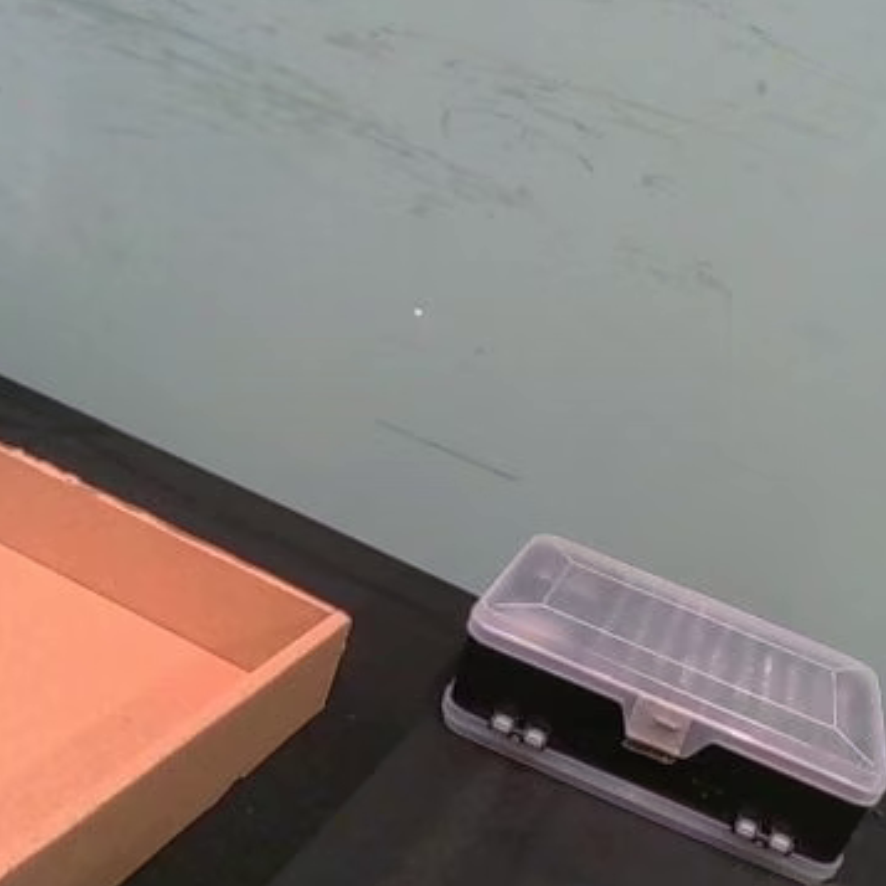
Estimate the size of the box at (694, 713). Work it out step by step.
Physical size ≈ 15.4 cm
Edges: (469, 619), (883, 793)
Apparent size = √((883 - 469)² + (793 - 619)²) = 449 px
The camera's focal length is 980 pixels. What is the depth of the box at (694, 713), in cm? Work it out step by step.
Depth = focal length · physical size / apparent size = 980 · 15.4 / 449 = 33.6 cm
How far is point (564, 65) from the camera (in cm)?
60.8
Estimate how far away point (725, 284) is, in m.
0.619
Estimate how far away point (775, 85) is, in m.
0.572
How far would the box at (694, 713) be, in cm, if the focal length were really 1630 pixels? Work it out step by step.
Depth = focal length · physical size / apparent size = 1630 · 15.4 / 449 = 55.9 cm
